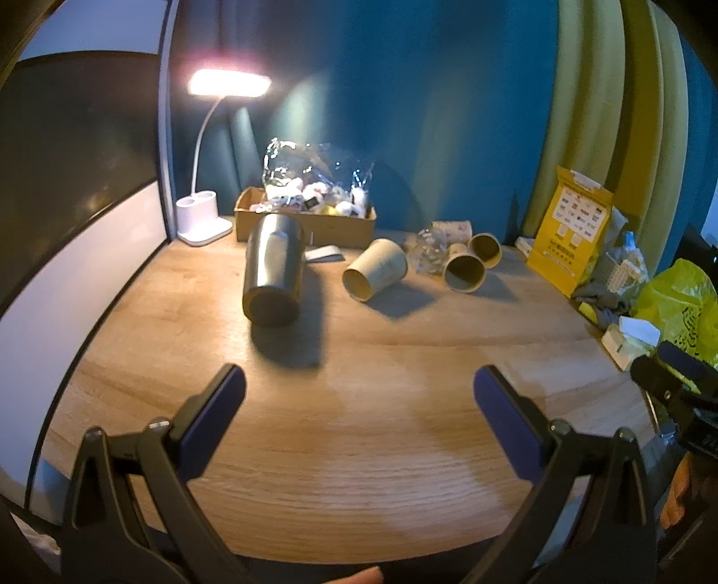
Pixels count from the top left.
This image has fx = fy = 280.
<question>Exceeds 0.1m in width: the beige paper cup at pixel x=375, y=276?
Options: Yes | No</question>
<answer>No</answer>
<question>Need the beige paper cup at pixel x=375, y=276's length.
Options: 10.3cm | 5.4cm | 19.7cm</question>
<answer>10.3cm</answer>
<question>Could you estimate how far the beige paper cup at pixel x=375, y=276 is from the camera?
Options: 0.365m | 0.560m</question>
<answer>0.365m</answer>
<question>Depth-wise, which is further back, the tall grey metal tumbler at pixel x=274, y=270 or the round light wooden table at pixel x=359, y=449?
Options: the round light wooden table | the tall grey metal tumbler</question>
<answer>the tall grey metal tumbler</answer>
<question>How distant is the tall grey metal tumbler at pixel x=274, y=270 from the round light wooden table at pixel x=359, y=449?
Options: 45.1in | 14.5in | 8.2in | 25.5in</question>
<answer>8.2in</answer>
